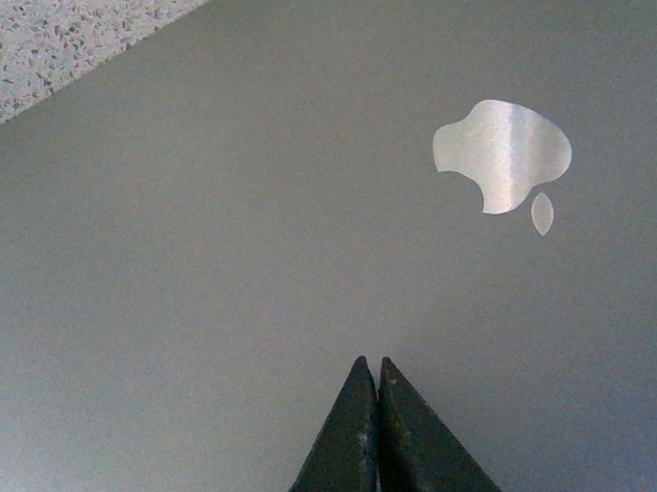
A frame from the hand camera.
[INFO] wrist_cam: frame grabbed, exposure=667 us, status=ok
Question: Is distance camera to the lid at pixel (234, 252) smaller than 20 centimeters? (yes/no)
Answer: Yes

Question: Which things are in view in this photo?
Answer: A grey laptop with an apple logo, a speckled surface in the corner and two dark gripper tips are in view.

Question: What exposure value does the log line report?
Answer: The log line reports an exposure of 667 us.

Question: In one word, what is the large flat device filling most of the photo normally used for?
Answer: Computing

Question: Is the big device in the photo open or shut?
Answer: It is shut

